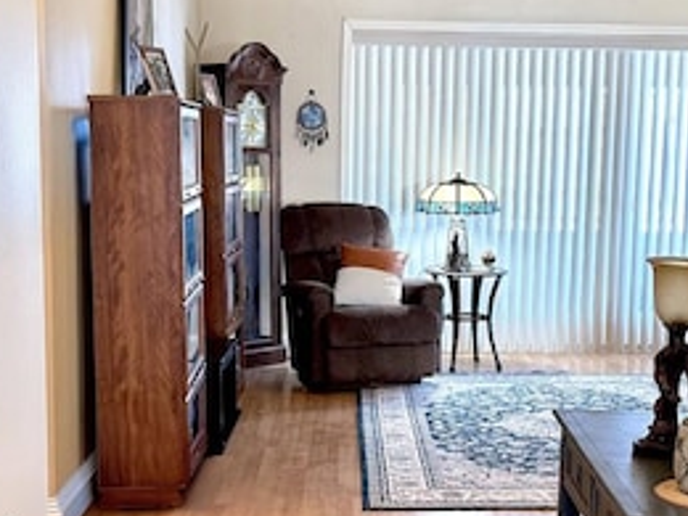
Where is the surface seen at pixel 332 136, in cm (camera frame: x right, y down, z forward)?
(-8, -80, 773)

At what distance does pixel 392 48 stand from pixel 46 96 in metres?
4.23

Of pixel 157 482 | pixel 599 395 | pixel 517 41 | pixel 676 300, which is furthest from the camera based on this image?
pixel 517 41

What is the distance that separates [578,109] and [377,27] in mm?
1502

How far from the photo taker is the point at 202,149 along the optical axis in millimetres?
5461

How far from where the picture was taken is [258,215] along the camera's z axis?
7000mm

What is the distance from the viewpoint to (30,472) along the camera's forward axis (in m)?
2.63

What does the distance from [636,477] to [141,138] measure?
2.62 m

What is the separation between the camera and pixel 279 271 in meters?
7.39

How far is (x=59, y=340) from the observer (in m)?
4.23

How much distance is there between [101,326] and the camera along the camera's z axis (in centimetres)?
445

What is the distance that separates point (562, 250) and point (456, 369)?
4.26 feet

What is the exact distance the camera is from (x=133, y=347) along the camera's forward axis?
446 centimetres

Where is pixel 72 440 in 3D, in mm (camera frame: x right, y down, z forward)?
(-1041, 700, 4366)

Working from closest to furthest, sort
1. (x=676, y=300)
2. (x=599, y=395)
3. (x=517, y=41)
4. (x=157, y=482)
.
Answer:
(x=676, y=300) < (x=157, y=482) < (x=599, y=395) < (x=517, y=41)

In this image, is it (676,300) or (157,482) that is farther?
(157,482)

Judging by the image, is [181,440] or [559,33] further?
[559,33]

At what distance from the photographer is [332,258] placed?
23.8 feet

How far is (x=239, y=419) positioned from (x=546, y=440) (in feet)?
5.16

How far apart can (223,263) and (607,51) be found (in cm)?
372

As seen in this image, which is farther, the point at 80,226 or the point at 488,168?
the point at 488,168

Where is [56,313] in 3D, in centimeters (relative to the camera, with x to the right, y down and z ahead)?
(-105, 20, 419)

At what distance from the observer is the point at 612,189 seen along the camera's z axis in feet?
26.5
